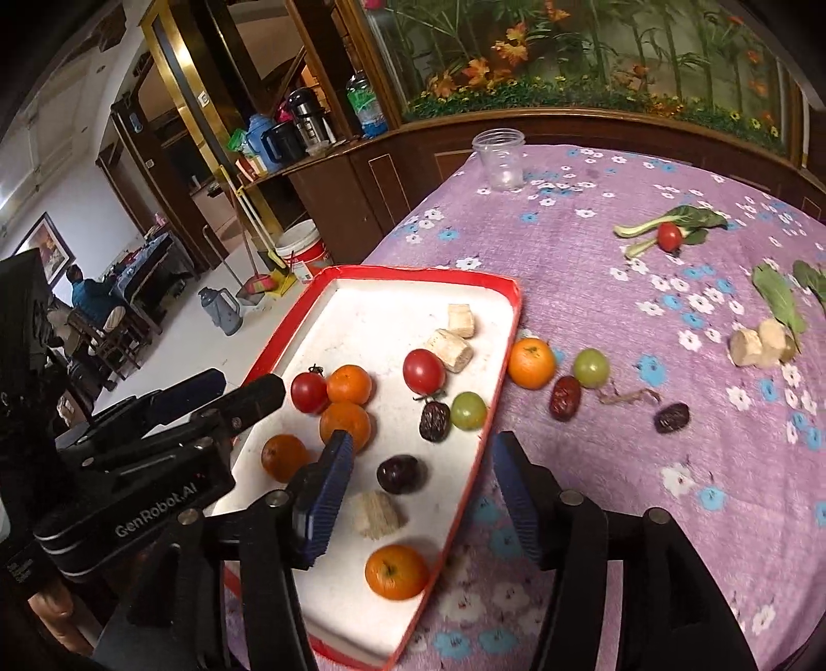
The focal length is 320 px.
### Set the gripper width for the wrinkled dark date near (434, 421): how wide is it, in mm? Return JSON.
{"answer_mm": 21}

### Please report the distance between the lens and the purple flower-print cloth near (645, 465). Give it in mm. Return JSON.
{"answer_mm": 156}

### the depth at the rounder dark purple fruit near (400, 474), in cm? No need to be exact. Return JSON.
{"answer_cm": 18}

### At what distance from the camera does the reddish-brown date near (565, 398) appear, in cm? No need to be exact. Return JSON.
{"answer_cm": 19}

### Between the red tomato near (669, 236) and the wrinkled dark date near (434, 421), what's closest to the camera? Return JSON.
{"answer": "wrinkled dark date"}

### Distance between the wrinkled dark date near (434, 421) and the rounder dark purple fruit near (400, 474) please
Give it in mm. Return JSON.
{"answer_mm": 42}

